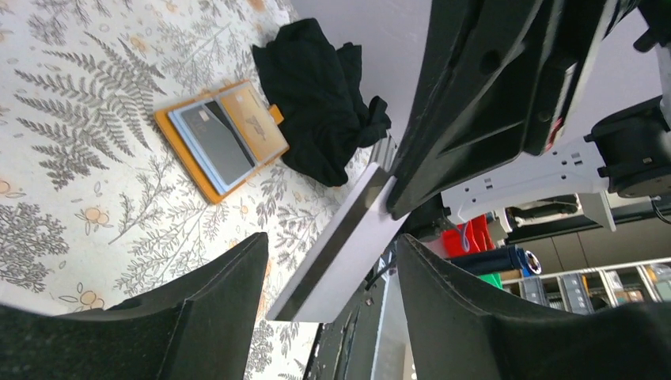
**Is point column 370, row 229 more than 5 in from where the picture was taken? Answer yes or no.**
Yes

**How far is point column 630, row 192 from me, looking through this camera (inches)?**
Its depth is about 15 in.

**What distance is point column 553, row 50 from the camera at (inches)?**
Maybe 6 in.

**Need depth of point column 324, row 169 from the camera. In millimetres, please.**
Estimated at 475 mm.

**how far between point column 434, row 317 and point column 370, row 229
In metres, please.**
About 0.07 m apart.

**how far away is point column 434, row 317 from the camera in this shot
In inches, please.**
It's 4 in away.

